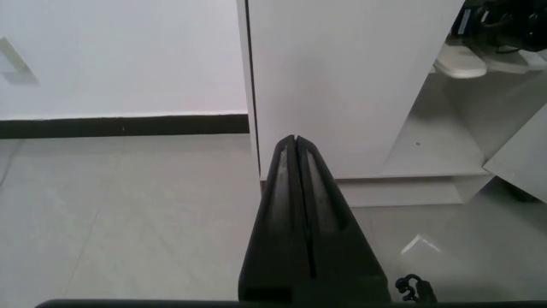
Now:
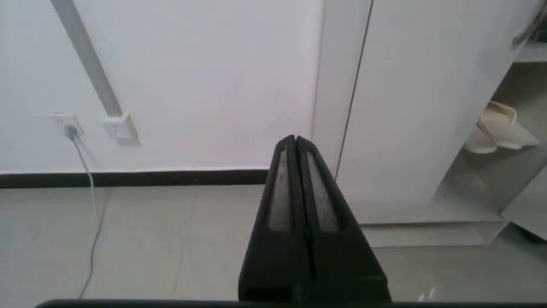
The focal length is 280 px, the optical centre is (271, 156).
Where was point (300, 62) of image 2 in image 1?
out of view
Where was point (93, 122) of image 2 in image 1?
out of view
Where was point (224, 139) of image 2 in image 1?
[141, 75]
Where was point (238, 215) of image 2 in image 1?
[167, 170]
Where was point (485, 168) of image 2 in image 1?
[471, 107]
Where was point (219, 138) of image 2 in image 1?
[134, 73]
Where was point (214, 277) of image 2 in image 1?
[128, 244]
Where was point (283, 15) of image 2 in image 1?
out of view
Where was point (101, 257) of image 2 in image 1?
out of view
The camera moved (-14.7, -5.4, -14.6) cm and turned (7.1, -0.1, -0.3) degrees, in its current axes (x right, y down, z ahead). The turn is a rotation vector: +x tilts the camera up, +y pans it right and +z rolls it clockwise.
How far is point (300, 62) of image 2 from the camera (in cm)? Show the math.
In image 1: out of view, so can't triangulate
Depth by eye: about 61.0 cm
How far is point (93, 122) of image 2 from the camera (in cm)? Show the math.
In image 1: out of view, so can't triangulate
Depth by eye: about 70.1 cm
